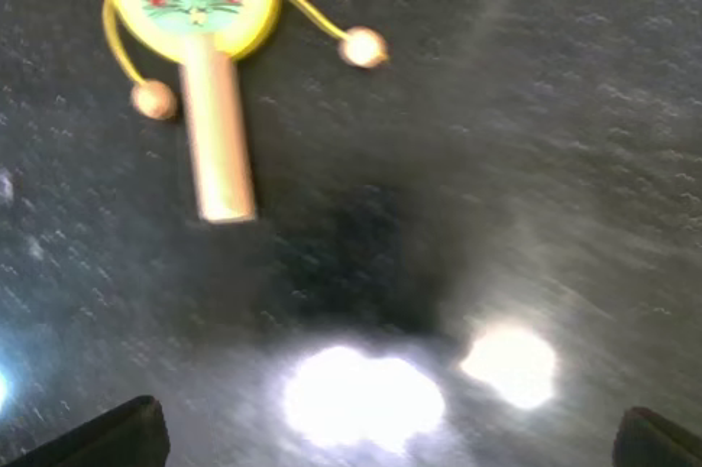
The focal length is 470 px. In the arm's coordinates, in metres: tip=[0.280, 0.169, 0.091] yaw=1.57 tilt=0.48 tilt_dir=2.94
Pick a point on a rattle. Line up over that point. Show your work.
Rattle: at (213, 109)
Going straight down, the gripper lands at: (389, 316)
Offset right in the image ~ -0.055 m
Offset up in the image ~ 0.073 m
Image right, in the arm's axes = (cos(yaw), sin(yaw)) = (cos(1.57), sin(1.57)) = (0.001, 1.000)
Image up, in the arm's axes = (-sin(yaw), cos(yaw)) = (-1.000, 0.001)
Move = offset right * image right + offset up * image up = -0.055 * (0.001, 1.000) + 0.073 * (-1.000, 0.001) = (-0.073, -0.055) m
New position = tip + move = (0.280, 0.169) + (-0.073, -0.055) = (0.207, 0.114) m
Distance to move = sqrt((-0.073)**2 + (-0.055)**2) = 0.091 m
Lined up already (within 0.02 m)? 0.091 >= 0.02, so no
